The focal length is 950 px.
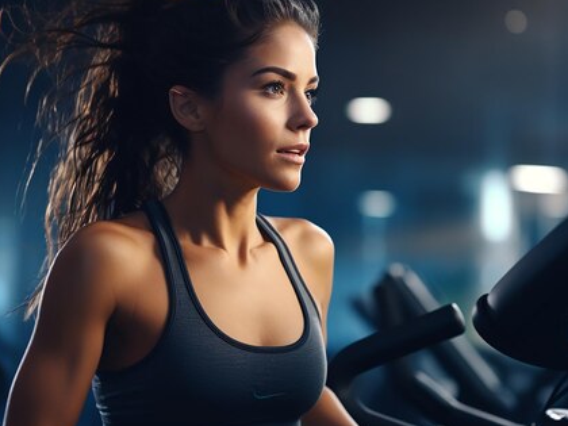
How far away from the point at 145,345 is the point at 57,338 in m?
0.10

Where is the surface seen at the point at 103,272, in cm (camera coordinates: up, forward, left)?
(-7, 105, 20)

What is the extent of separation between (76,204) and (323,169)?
4.15 m

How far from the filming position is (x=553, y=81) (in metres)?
4.88

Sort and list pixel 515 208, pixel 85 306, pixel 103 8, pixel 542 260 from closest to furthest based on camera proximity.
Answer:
pixel 542 260, pixel 85 306, pixel 103 8, pixel 515 208

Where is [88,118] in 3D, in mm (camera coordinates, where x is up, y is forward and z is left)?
(136, 1360, 281)

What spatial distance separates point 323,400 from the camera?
4.17 ft

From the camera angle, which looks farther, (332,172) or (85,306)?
(332,172)

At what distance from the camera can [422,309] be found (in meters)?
2.81

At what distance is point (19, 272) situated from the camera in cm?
525

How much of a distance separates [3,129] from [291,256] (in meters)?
4.29

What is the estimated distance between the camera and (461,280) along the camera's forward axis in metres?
5.30

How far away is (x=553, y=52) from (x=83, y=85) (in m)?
3.95

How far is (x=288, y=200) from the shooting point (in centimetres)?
541

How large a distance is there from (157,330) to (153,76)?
15.6 inches

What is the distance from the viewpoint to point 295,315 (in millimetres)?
1198

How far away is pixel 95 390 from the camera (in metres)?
1.17

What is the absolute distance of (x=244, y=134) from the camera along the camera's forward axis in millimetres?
1146

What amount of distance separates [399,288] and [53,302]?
6.12 feet

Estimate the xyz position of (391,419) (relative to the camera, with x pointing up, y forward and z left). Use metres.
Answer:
(-0.27, 1.21, -0.14)

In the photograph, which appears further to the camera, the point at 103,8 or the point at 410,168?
the point at 410,168

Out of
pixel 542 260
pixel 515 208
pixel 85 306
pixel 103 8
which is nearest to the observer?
pixel 542 260
